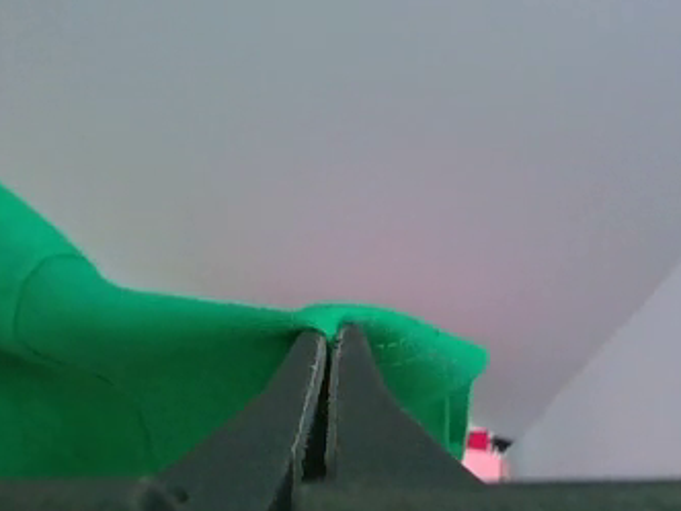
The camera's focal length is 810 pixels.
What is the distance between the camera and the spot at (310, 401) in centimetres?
Approximately 10.7cm.
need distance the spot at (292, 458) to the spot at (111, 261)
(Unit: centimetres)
Approximately 74.3cm.
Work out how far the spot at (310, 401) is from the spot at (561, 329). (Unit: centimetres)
Approximately 68.1cm.
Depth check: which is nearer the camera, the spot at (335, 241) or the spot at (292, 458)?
The spot at (292, 458).
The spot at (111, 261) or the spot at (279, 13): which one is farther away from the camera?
The spot at (111, 261).
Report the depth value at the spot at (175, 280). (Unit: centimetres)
Approximately 80.0cm.
